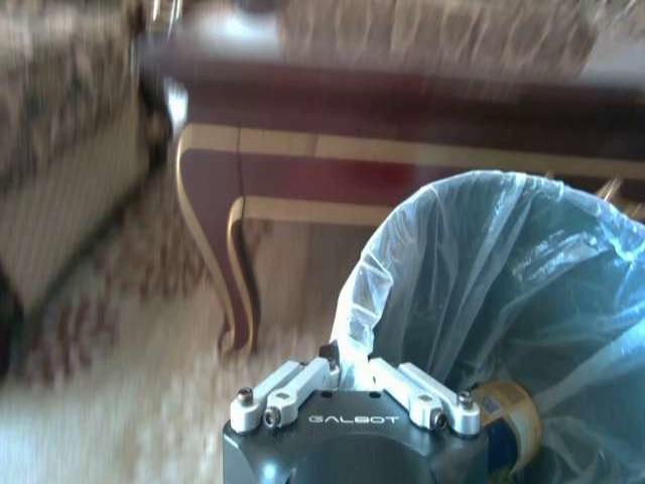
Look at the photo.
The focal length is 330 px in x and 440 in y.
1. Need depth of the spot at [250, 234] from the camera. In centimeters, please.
68.7
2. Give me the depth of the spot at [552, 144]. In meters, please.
0.543
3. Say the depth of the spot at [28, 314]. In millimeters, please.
722
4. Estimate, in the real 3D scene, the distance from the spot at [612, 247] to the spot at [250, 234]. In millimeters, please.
577
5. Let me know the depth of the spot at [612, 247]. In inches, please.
10.0
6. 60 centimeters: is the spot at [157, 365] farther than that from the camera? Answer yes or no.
yes
